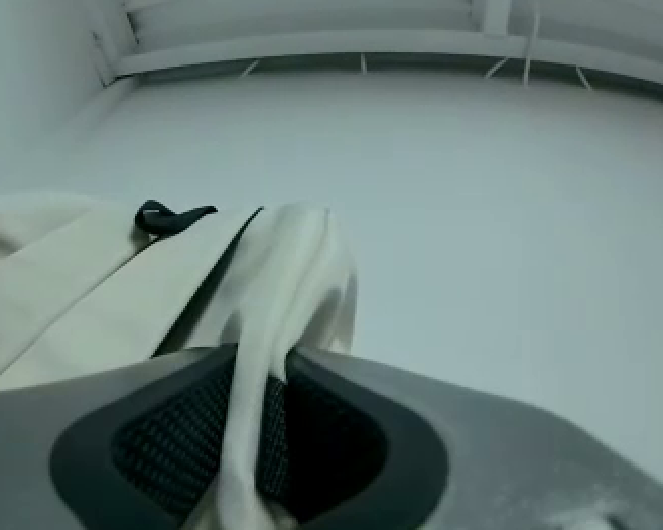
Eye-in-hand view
Q: Estimate how far point column 158, row 105 lies from point column 299, row 150 in the physical scene. Reply in plain English.
A: Roughly 0.793 m.
Q: depth of point column 450, row 103
Reply in plain English.
A: About 1.015 m from the camera.
Q: If I'm looking through this camera, how far away is point column 470, row 226? Reply in plain English.
A: 0.723 m or so.
Q: camera to point column 158, row 105 distance pls
Reply in plain English.
A: Point column 158, row 105 sits about 1.092 m away.
Q: Say the depth of point column 85, row 45. Reply in plain English.
A: Roughly 0.918 m.
Q: Report the point-to-point distance between point column 450, row 103 and point column 470, row 226. Reply in plain English.
A: approx 0.579 m
Q: How far is point column 468, row 228 from where the picture was taken? Reply in plain English.
A: I'd say 0.720 m.
Q: Report the point-to-point distance between point column 85, row 45 and point column 468, row 228. Reply in plain English.
A: About 1.804 m apart.
